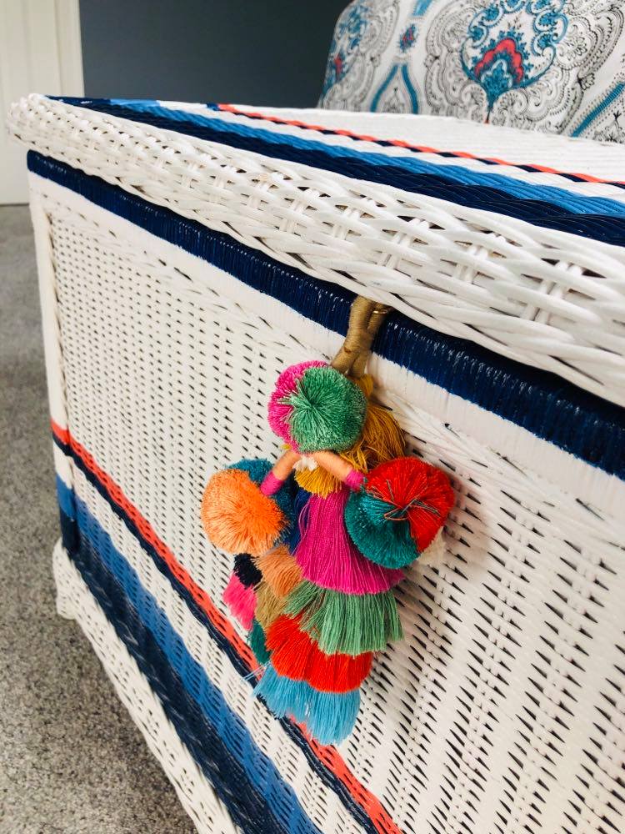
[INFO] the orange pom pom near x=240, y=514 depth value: 53 cm
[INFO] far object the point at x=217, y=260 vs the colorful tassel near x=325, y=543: the point at x=217, y=260
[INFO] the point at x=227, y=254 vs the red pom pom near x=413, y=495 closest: the red pom pom near x=413, y=495
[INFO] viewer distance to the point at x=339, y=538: 50 cm
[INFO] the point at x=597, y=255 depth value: 41 cm
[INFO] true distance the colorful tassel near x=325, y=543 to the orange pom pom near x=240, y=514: 5 cm
